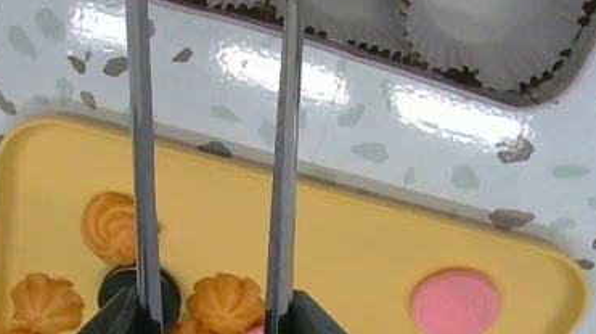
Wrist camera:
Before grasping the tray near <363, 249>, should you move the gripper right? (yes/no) yes
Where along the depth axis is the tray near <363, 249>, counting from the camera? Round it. approximately 0.33 metres
